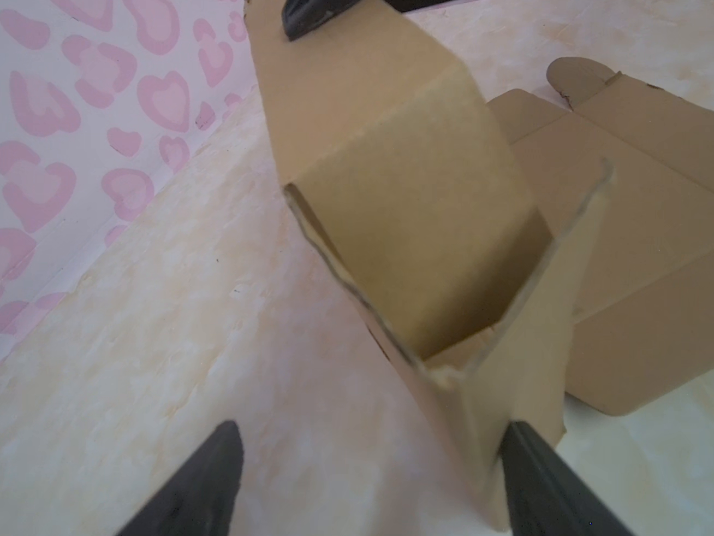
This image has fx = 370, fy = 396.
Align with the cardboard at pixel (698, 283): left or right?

right

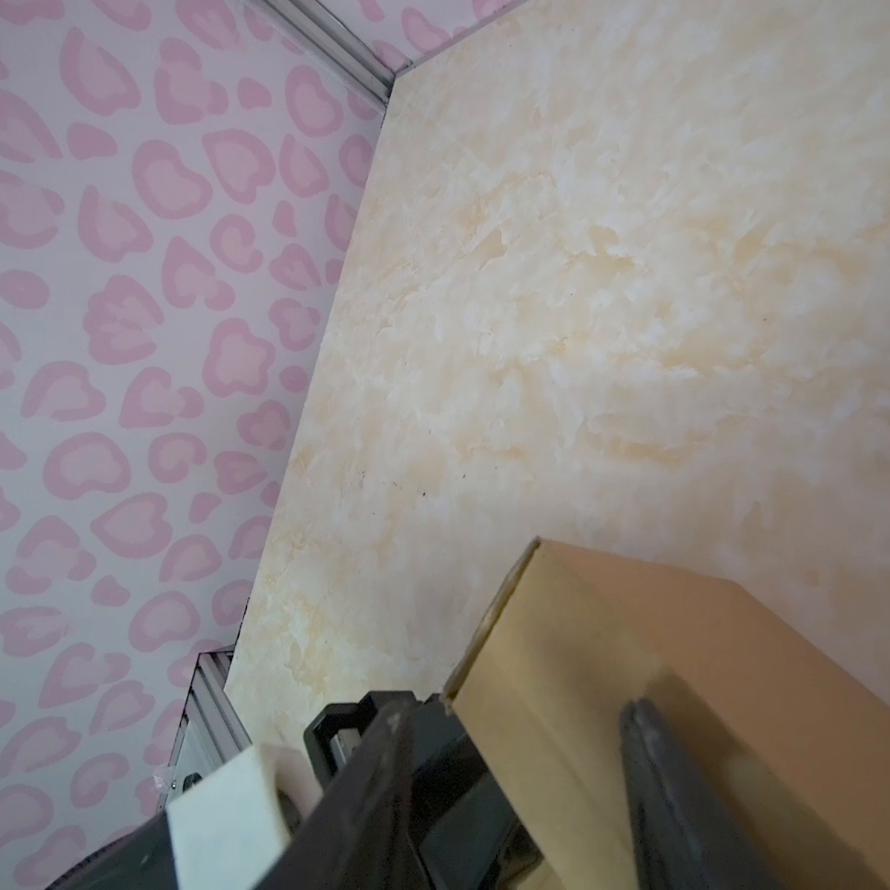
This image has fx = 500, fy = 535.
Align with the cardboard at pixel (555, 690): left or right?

right

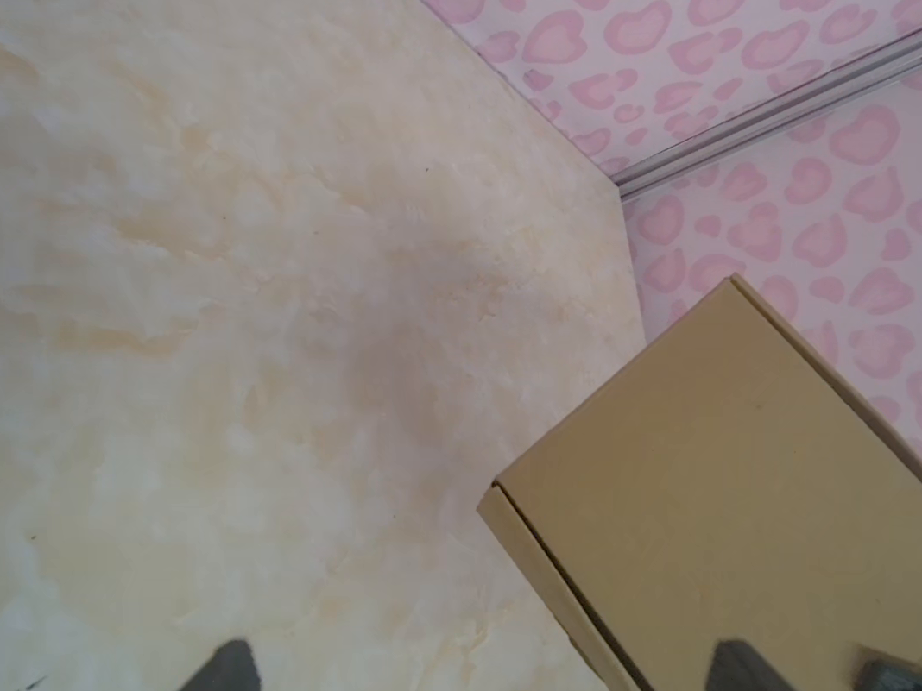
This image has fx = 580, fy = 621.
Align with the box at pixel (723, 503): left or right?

right

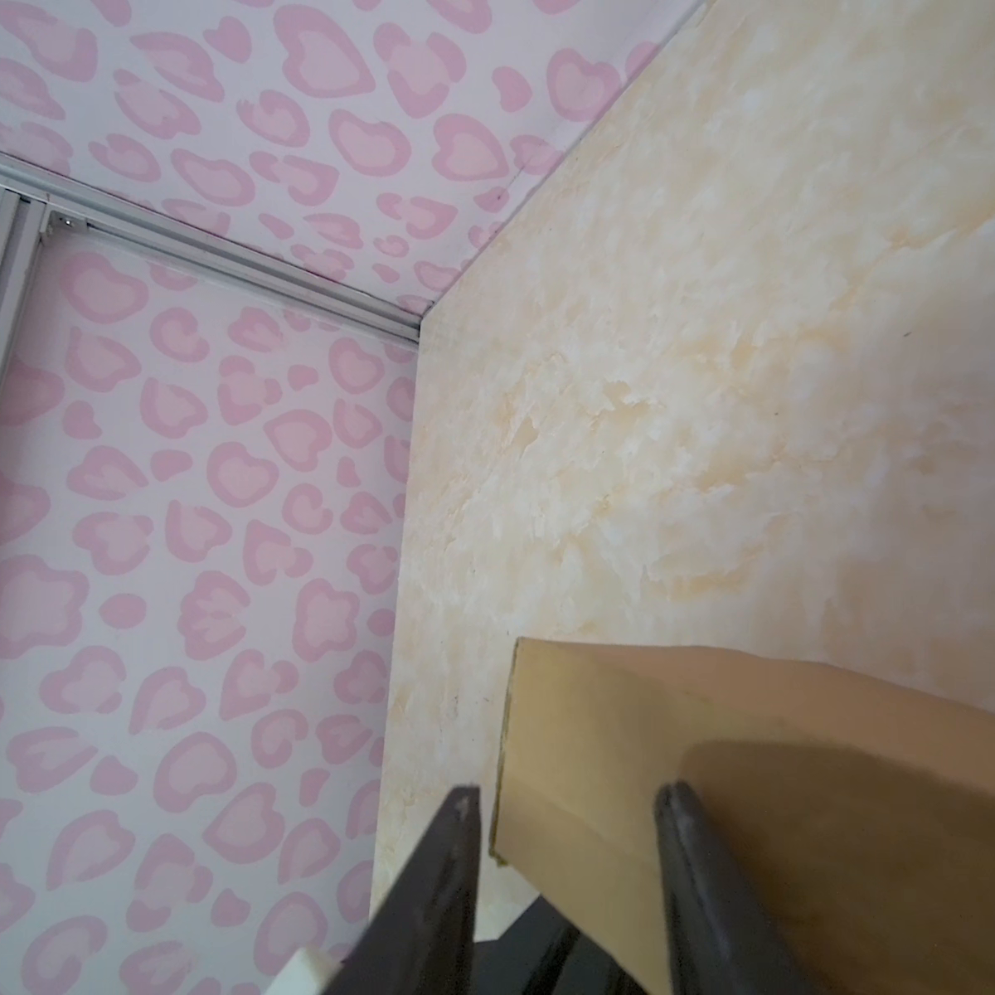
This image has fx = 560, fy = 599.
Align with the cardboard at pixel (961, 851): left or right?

right

